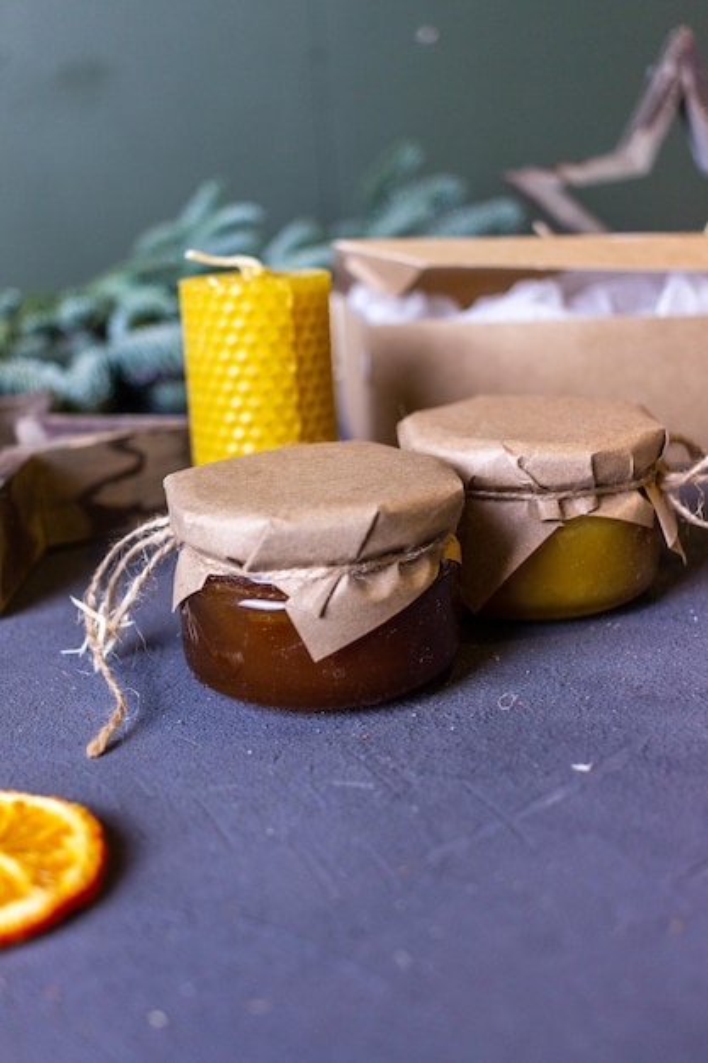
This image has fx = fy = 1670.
The distance separating the yellow honeycomb candle at x=257, y=359 and the jar of honey at x=318, y=574 is roughly 14.3 cm.
From the viewpoint of this photo, the jar of honey at x=318, y=574 is 40.9 cm away.
Relative to the camera, the yellow honeycomb candle at x=257, y=359 sits at a depth of 53.4 cm.
Looking through the camera, point x=48, y=545 is about 56.2 cm away.
From the viewpoint of this photo, point x=187, y=888 is 36.4 cm away.
